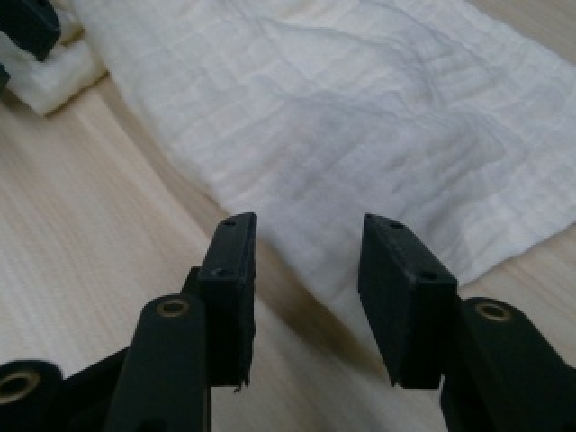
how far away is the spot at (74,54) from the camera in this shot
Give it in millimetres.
About 155 millimetres from the camera.

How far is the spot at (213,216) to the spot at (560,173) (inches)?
About 5.3 inches, straight-line.

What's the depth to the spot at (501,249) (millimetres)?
140 millimetres.

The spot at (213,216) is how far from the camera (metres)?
Roughly 0.126 metres.

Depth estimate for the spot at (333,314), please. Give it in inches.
4.4 inches.

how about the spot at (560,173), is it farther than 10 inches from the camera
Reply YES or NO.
NO

